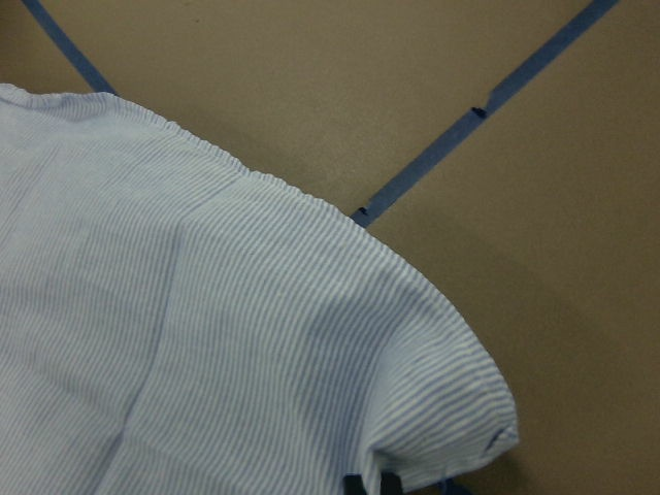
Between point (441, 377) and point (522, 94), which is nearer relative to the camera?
point (441, 377)

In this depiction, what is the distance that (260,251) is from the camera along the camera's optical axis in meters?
0.18

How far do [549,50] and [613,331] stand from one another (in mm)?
140

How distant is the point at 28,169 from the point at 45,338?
0.306 ft

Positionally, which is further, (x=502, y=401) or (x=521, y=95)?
(x=521, y=95)

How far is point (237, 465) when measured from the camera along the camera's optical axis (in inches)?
6.57

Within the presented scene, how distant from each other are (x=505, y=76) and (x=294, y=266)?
5.71 inches

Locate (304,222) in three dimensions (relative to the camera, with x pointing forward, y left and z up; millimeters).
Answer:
(186, 10, 9)

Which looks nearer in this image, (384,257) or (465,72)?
(384,257)

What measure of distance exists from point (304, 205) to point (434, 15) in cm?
14.6

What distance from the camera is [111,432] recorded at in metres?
0.18

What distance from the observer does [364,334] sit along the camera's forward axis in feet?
0.55

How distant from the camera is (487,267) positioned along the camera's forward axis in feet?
0.64

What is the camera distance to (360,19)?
27.2 centimetres

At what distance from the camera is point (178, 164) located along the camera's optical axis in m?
0.22

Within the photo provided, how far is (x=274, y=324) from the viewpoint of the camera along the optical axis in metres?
0.17

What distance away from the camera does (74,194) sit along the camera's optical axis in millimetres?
223

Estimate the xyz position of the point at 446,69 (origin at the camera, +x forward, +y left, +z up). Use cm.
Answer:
(24.3, -5.8, 9.0)

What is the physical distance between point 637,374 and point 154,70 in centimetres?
29.6

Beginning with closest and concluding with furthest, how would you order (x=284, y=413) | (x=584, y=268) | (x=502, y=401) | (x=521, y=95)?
1. (x=502, y=401)
2. (x=284, y=413)
3. (x=584, y=268)
4. (x=521, y=95)

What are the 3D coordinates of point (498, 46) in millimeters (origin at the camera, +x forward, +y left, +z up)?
(242, -85, 101)

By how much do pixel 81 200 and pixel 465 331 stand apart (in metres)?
0.18

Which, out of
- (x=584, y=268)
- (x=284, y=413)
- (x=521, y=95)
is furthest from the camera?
(x=521, y=95)
